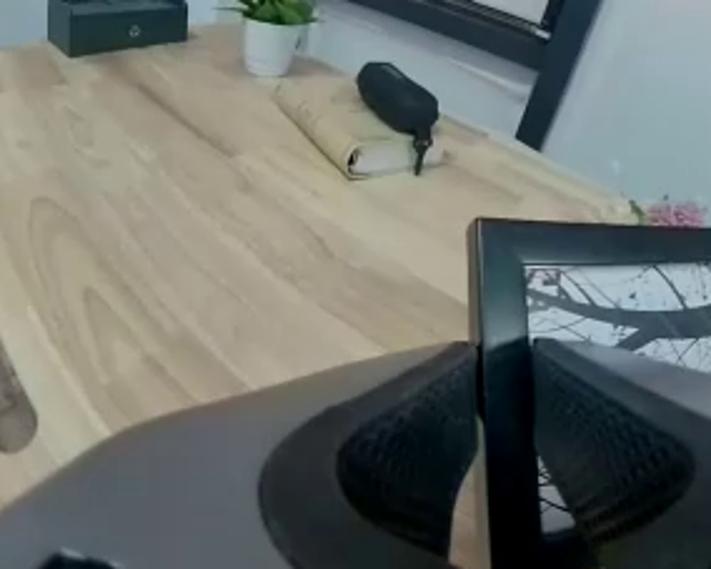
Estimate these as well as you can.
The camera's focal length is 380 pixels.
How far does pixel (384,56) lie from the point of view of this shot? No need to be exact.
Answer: ~1024 mm
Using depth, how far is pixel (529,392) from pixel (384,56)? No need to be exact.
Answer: ~1157 mm
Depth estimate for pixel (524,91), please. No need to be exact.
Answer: ~813 mm
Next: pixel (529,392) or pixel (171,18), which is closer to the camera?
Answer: Pixel (529,392)
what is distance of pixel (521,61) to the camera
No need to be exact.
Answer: ~742 mm
